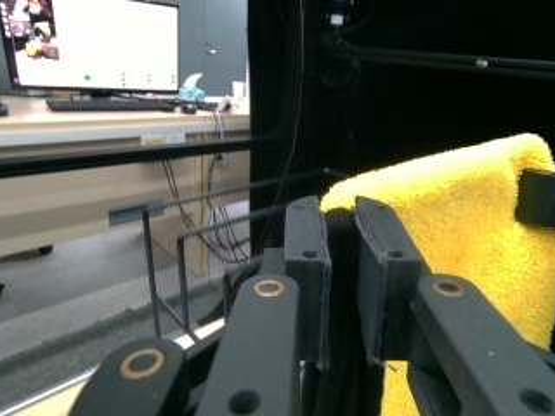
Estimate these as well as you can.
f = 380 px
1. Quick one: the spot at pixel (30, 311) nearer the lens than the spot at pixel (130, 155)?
No
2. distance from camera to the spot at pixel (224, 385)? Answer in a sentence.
In camera coordinates, the spot at pixel (224, 385) has a depth of 1.7 inches.
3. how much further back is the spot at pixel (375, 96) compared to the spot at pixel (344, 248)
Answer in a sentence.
The front-to-back separation from the spot at pixel (344, 248) back to the spot at pixel (375, 96) is 46.7 inches.
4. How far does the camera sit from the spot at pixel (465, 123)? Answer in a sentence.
Looking through the camera, the spot at pixel (465, 123) is about 41.7 inches away.
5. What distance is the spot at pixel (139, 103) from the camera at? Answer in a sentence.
The camera depth at the spot at pixel (139, 103) is 61.7 inches.
